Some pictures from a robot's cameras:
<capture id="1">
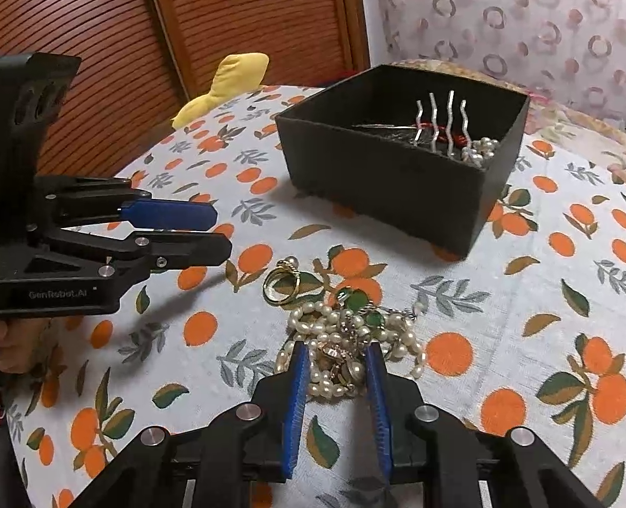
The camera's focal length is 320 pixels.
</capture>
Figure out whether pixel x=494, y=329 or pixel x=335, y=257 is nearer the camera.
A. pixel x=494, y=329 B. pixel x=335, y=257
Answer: A
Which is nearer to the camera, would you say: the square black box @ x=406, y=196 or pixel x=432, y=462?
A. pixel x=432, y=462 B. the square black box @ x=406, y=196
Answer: A
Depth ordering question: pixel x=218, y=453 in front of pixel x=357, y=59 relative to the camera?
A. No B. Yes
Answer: B
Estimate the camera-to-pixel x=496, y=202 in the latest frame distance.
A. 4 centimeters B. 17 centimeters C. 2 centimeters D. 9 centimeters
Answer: B
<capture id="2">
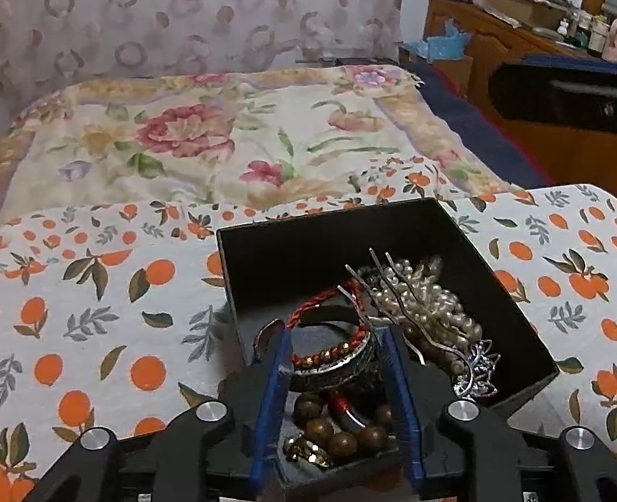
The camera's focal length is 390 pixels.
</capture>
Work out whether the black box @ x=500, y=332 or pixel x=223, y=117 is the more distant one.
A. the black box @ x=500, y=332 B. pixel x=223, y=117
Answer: B
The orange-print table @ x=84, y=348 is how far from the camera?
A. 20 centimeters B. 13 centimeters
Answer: A
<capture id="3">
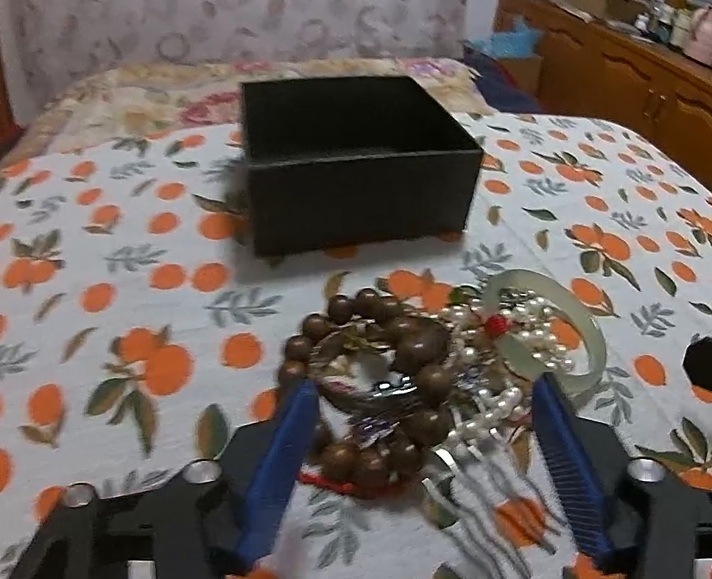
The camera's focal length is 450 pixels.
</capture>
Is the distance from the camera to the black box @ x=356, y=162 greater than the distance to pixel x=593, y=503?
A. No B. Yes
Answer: B
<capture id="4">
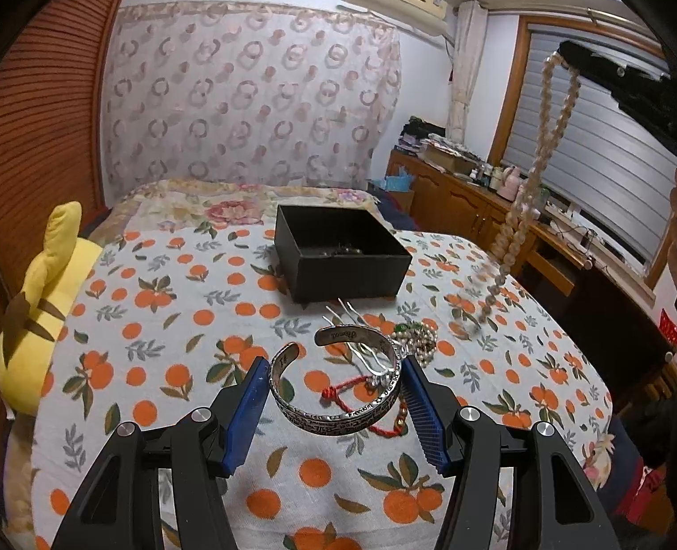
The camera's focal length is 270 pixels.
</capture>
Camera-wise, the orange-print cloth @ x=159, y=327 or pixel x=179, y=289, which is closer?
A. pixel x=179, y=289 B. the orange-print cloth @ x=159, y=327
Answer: B
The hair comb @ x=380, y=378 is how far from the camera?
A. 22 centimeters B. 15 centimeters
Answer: A
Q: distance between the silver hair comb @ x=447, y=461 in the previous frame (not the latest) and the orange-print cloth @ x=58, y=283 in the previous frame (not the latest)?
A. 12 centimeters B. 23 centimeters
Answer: B
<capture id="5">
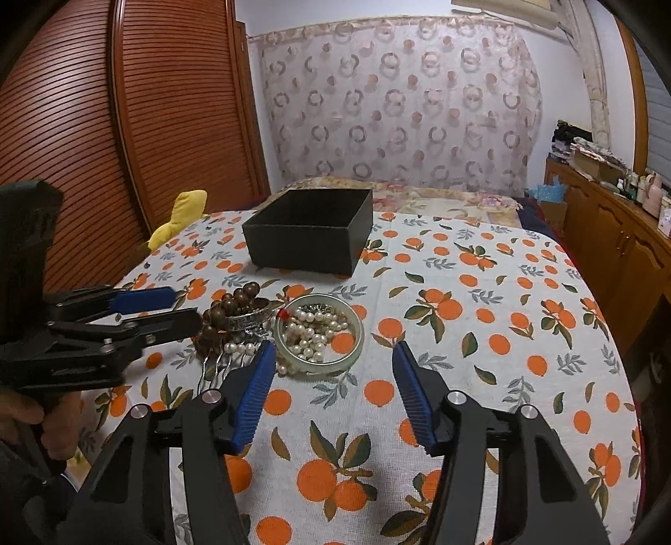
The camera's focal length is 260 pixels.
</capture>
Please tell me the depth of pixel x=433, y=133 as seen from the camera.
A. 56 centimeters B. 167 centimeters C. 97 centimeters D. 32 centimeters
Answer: B
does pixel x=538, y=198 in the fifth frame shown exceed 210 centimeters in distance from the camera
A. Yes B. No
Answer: B
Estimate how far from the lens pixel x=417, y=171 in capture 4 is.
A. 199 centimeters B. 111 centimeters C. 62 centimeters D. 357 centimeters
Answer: A
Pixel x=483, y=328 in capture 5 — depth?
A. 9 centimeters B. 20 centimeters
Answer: B
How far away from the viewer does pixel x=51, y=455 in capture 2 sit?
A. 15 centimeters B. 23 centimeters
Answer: A
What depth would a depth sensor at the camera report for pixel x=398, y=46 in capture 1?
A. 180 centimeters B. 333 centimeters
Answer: A
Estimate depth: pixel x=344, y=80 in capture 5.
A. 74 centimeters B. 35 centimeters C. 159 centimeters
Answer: C
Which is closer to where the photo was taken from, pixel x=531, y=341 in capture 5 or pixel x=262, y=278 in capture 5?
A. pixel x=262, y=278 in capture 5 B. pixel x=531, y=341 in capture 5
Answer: B
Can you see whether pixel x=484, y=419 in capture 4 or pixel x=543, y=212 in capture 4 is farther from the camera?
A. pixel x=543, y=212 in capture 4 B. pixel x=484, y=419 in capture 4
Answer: A
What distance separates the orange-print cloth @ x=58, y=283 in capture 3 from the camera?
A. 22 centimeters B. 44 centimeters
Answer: A
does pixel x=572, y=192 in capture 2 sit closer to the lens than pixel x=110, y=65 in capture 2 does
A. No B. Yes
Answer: B
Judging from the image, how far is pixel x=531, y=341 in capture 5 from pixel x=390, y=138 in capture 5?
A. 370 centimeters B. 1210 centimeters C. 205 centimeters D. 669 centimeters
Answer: C
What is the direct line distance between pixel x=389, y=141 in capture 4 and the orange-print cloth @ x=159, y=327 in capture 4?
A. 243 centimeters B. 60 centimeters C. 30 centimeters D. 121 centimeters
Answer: A
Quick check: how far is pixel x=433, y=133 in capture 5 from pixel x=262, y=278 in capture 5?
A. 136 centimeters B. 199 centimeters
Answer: B
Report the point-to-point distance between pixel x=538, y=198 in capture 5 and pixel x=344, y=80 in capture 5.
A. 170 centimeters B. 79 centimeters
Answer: A
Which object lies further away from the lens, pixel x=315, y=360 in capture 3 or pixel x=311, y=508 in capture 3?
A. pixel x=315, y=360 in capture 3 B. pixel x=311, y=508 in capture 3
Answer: A
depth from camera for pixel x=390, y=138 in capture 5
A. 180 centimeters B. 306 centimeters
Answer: A
